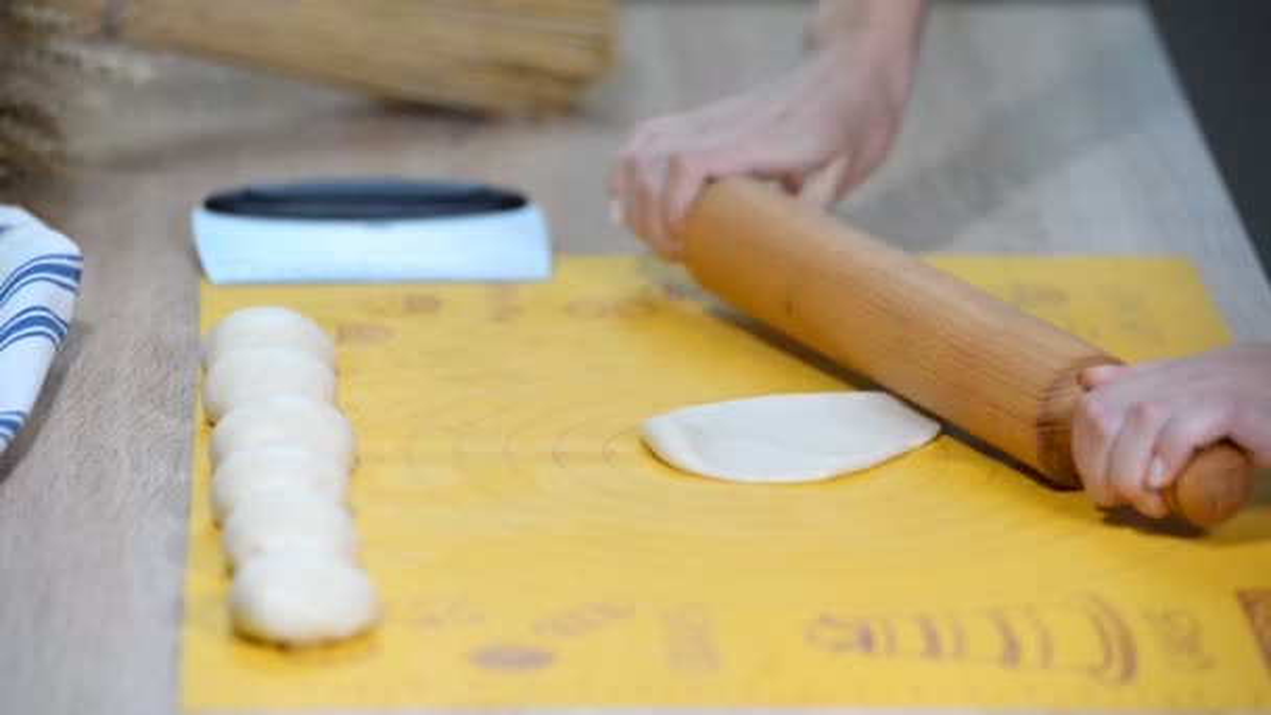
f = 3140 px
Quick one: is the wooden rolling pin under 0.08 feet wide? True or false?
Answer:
False.
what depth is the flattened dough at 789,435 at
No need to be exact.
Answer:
5 feet.
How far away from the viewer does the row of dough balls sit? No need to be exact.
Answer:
5 feet.
